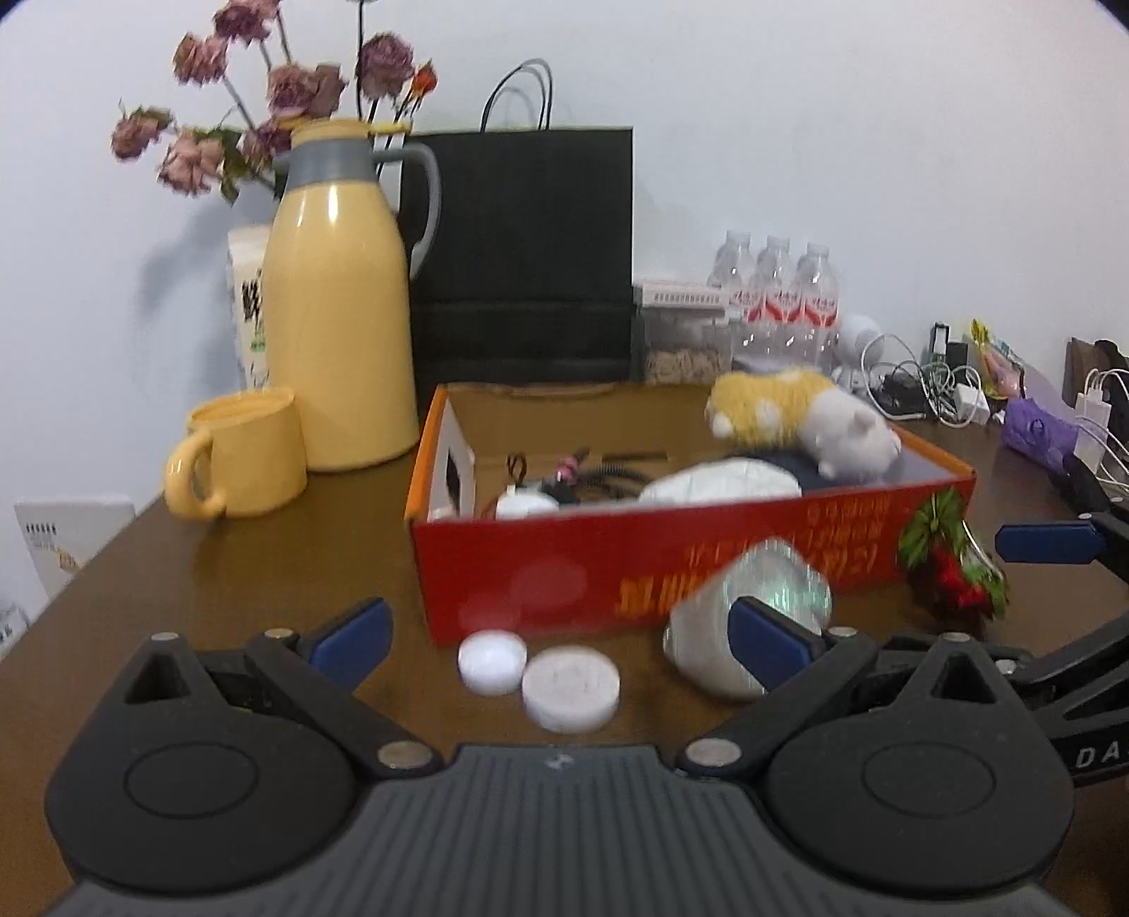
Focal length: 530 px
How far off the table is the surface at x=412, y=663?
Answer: It's 0.0 centimeters up.
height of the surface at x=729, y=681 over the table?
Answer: It's 2.2 centimeters up.
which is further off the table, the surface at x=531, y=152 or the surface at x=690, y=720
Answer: The surface at x=531, y=152 is higher.
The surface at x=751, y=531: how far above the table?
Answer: Its height is 5.5 centimeters.
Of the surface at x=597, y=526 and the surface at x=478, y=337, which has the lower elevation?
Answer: The surface at x=597, y=526 is lower.
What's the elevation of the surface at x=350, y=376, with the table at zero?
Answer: Its height is 8.2 centimeters.
